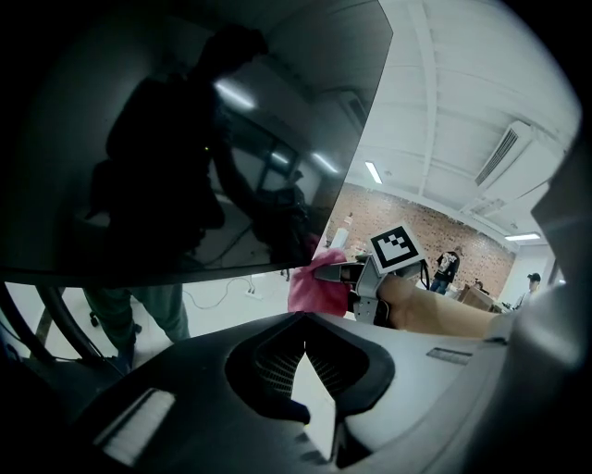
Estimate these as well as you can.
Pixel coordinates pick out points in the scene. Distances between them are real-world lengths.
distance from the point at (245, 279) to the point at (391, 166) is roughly 3.78 m
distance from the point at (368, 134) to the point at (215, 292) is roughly 3.48 m
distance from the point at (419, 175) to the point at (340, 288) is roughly 3.74 m
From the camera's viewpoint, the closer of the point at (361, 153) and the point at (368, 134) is the point at (368, 134).
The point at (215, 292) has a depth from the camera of 1.25 m.
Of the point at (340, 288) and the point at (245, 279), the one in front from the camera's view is the point at (340, 288).
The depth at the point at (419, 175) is 2.37 m.
